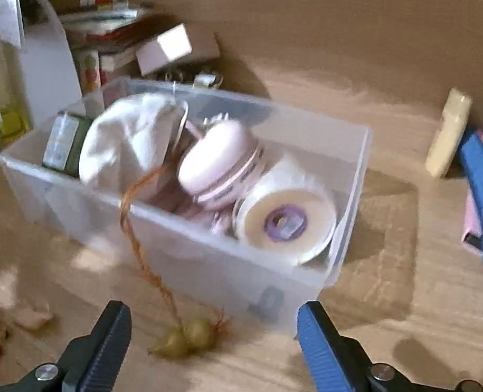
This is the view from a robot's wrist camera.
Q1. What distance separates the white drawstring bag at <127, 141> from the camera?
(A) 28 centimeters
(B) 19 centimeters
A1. (B)

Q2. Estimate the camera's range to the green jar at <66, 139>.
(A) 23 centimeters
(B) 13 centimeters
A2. (A)

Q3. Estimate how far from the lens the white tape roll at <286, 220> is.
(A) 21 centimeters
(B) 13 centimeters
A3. (A)

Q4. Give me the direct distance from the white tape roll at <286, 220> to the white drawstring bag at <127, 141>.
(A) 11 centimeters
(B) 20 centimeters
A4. (A)

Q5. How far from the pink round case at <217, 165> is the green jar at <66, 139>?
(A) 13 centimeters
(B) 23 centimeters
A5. (A)

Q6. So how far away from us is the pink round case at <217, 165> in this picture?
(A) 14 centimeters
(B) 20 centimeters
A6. (B)

